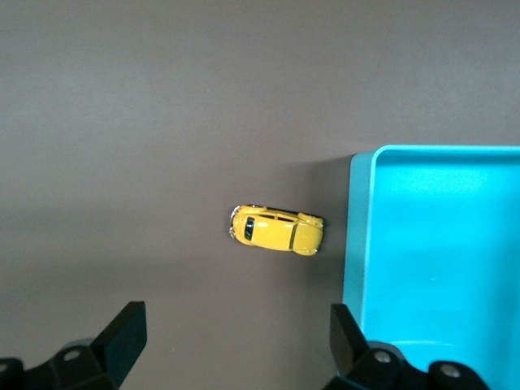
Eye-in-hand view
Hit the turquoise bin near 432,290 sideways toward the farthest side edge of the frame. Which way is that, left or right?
Left.
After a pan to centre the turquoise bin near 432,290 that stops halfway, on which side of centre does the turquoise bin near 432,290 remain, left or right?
Right.
